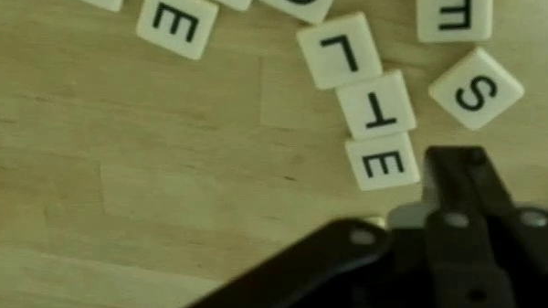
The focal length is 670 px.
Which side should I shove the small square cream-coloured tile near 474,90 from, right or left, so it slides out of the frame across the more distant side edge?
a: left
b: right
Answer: b
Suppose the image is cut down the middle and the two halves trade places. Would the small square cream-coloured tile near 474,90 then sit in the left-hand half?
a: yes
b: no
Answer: a
